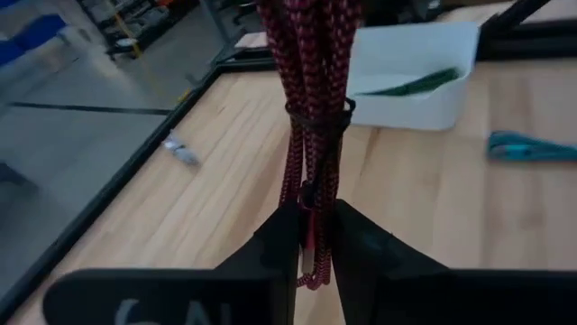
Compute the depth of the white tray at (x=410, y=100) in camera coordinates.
approximately 0.365 m

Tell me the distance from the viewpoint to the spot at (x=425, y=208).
approximately 0.319 m

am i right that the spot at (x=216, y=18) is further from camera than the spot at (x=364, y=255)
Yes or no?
yes

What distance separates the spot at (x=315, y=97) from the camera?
approximately 0.080 m

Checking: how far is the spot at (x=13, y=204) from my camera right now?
approximately 2.172 m

